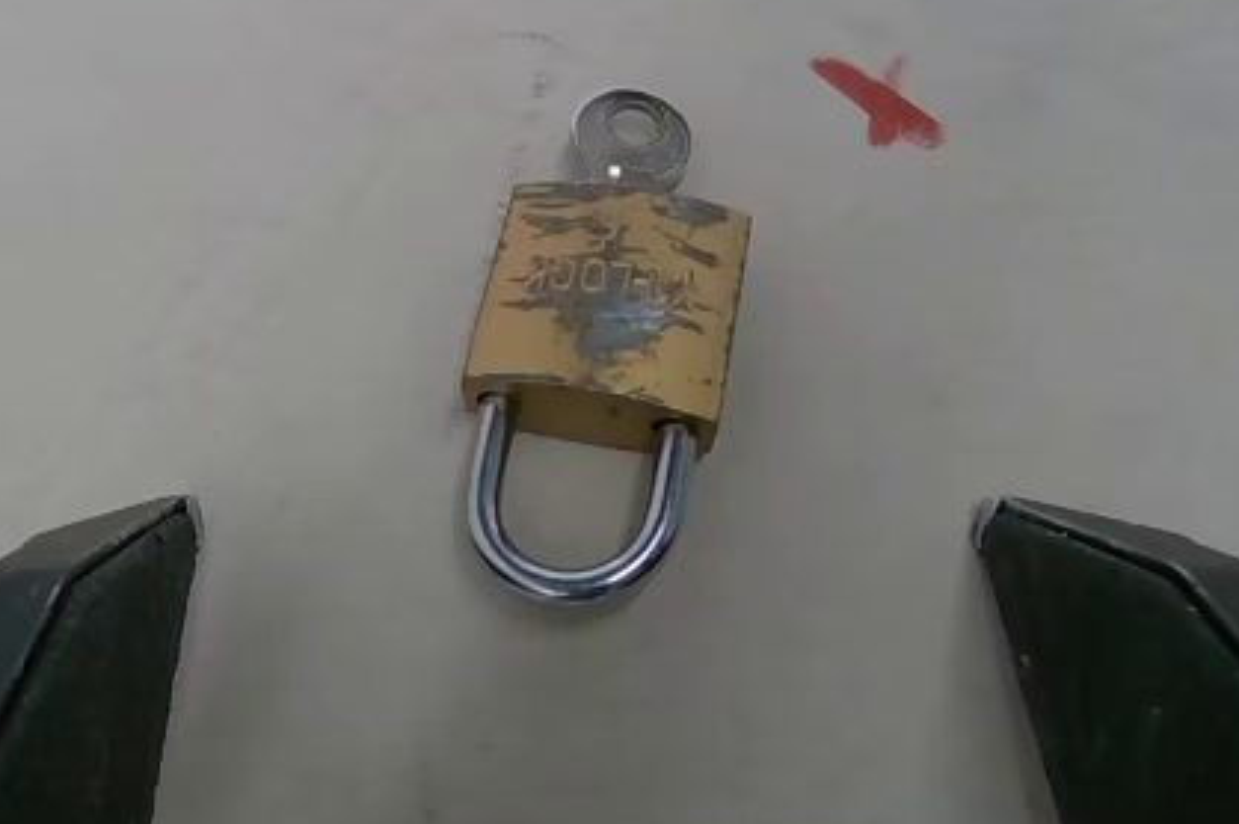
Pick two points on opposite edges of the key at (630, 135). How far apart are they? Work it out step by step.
Real span ≈ 1.2 cm
Edges: (573, 126), (690, 145)
Span in pixels = √((690 − 573)² + (145 − 126)²) = 119 px
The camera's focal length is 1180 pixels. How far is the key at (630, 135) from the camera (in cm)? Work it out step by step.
Depth = focal length × real span / span in pixels = 1180 × 1.2 / 119 = 11.9 cm
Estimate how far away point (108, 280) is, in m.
0.117
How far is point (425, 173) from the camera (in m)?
0.121
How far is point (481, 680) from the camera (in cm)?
9.9
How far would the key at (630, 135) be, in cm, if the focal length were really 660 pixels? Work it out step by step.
Depth = focal length × real span / span in pixels = 660 × 1.2 / 119 = 6.7 cm
